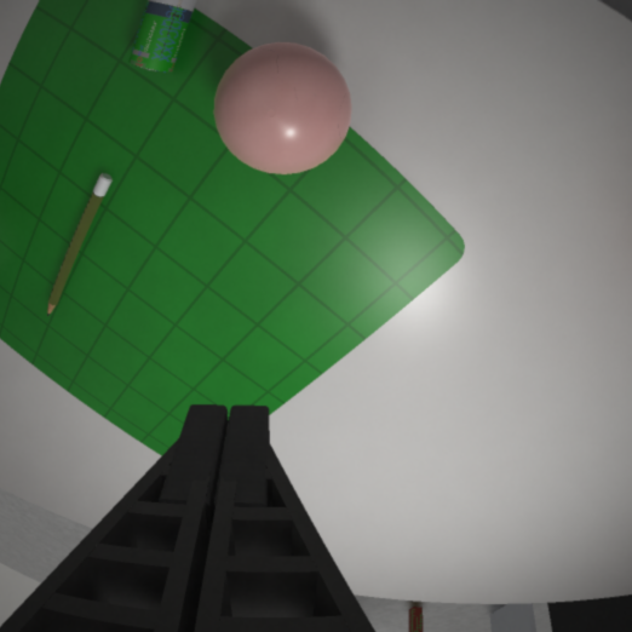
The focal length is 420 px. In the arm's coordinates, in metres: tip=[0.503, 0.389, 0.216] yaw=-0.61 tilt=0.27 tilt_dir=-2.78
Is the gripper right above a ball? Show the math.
Ball: pixel (282, 108)
Going straight down, the gripper lands at: (307, 199)
Offset right in the picture ≈ -0.006 m
Offset up in the picture ≈ 0.059 m
Picture right, in the arm's axes = (cos(yaw), sin(yaw)) = (cos(-0.61), sin(-0.61)) = (0.820, -0.573)
Picture up, in the arm's axes = (-sin(yaw), cos(yaw)) = (0.573, 0.820)
Move = offset right × picture right + offset up × picture up = -0.006 × (0.820, -0.573) + 0.059 × (0.573, 0.820) = (0.029, 0.052) m
Target = tip + move = (0.503, 0.389) + (0.029, 0.052) = (0.532, 0.441) m
Distance to move = √(0.029² + 0.052²) = 0.060 m
Lined up (within 0.02 m)? 0.060 ≥ 0.02, so no
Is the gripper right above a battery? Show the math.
Battery: pixel (161, 34)
Going straight down, the gripper lands at: (307, 199)
Offset right in the picture ≈ -0.076 m
Offset up in the picture ≈ 0.100 m
Picture right, in the arm's axes = (cos(yaw), sin(yaw)) = (cos(-0.61), sin(-0.61)) = (0.820, -0.573)
Picture up, in the arm's axes = (-sin(yaw), cos(yaw)) = (0.573, 0.820)
Move = offset right × picture right + offset up × picture up = -0.076 × (0.820, -0.573) + 0.100 × (0.573, 0.820) = (-0.005, 0.126) m
Target = tip + move = (0.503, 0.389) + (-0.005, 0.126) = (0.498, 0.515) m
Distance to move = √((-0.005)² + 0.126²) = 0.126 m
Lined up (within 0.02 m)? 0.126 ≥ 0.02, so no
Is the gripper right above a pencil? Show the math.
Pencil: pixel (79, 239)
Going straight down, the gripper lands at: (307, 199)
Offset right in the picture ≈ -0.158 m
Offset up in the picture ≈ -0.029 m
Picture right, in the arm's axes = (cos(yaw), sin(yaw)) = (cos(-0.61), sin(-0.61)) = (0.820, -0.573)
Picture up, in the arm's axes = (-sin(yaw), cos(yaw)) = (0.573, 0.820)
Move = offset right × picture right + offset up × picture up = -0.158 × (0.820, -0.573) + (-0.029) × (0.573, 0.820) = (-0.146, 0.067) m
Target = tip + move = (0.503, 0.389) + (-0.146, 0.067) = (0.357, 0.456) m
Distance to move = √((-0.146)² + 0.067²) = 0.161 m
Lined up (within 0.02 m)? 0.161 ≥ 0.02, so no
